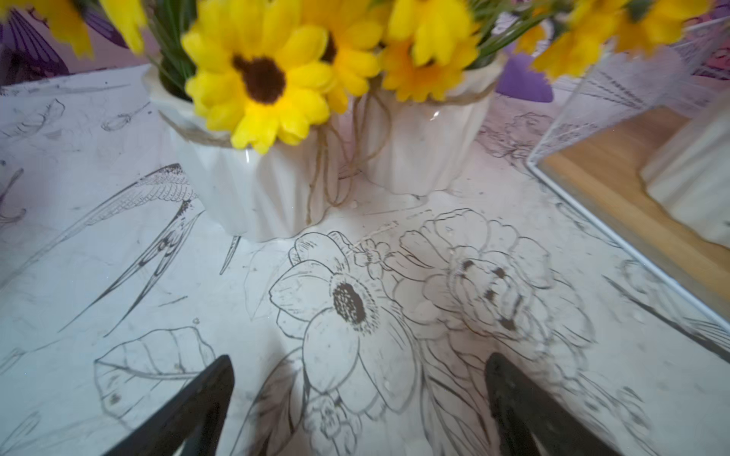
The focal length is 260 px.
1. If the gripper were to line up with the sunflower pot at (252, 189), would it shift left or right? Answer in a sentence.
It's left for the sunflower pot at (252, 189).
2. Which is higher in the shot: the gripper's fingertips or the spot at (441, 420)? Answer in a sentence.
In the shot, the gripper's fingertips appear higher than the spot at (441, 420).
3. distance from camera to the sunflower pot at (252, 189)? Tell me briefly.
Looks like 12.1 cm.
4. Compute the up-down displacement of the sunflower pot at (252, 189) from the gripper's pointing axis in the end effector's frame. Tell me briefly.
A correction of 4.8 cm up.
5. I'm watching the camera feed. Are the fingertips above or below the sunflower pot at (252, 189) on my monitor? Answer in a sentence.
The fingertips appear below the sunflower pot at (252, 189) in the 2D image.
